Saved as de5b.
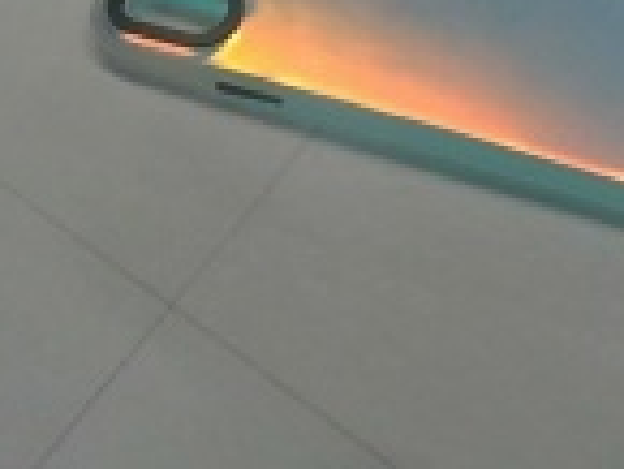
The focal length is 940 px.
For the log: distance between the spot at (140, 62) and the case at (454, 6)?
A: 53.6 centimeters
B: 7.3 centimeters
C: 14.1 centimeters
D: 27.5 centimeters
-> B: 7.3 centimeters
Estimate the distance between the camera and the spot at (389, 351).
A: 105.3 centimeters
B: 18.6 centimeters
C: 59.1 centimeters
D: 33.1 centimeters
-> B: 18.6 centimeters
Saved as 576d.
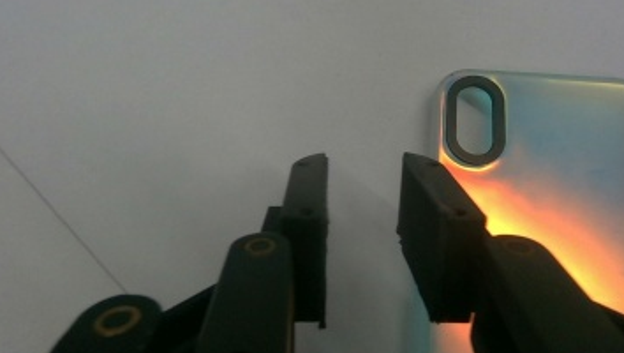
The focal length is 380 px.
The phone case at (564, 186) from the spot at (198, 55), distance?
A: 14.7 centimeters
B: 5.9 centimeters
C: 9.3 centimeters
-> A: 14.7 centimeters
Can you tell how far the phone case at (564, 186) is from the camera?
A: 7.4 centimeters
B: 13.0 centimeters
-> B: 13.0 centimeters
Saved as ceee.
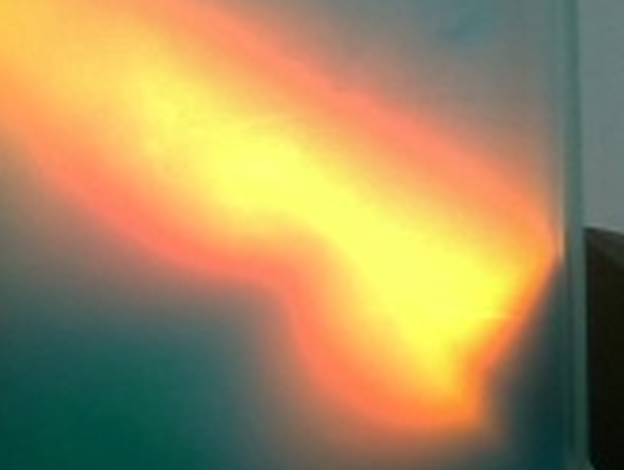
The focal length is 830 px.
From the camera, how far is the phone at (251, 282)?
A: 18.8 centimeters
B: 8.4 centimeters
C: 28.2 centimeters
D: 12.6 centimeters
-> B: 8.4 centimeters
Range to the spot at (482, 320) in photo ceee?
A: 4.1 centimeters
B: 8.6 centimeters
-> B: 8.6 centimeters
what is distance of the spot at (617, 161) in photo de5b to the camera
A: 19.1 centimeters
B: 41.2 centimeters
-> A: 19.1 centimeters
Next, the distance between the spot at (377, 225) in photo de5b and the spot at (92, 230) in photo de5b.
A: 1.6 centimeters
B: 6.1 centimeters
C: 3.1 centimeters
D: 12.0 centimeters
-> B: 6.1 centimeters
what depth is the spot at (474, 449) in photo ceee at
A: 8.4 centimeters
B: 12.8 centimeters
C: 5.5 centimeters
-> A: 8.4 centimeters
